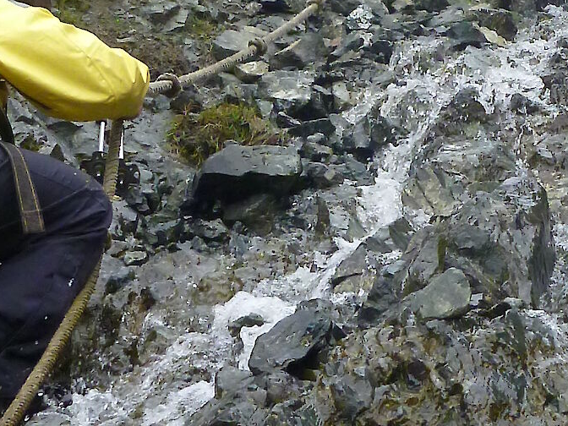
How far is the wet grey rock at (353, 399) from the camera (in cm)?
347.3
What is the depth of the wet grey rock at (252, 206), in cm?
528.9
